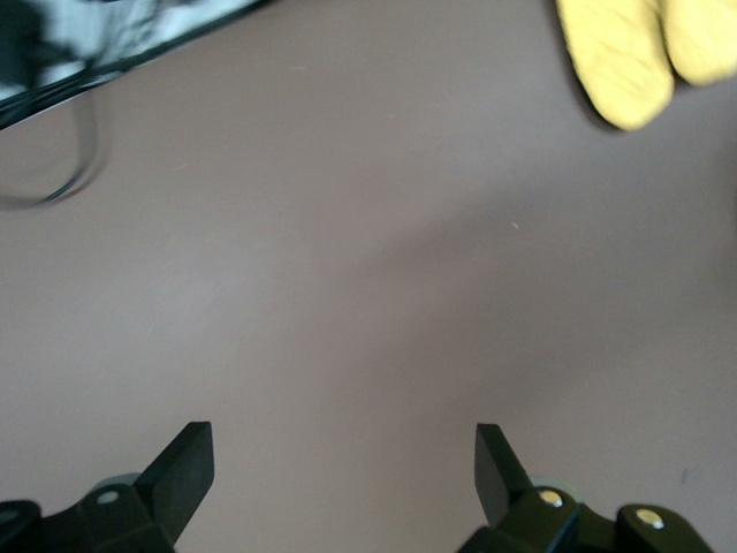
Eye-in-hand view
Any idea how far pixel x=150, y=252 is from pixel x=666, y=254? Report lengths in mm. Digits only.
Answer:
564
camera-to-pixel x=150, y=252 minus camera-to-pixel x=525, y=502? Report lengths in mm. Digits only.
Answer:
345
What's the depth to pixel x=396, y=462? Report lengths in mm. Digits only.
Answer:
500
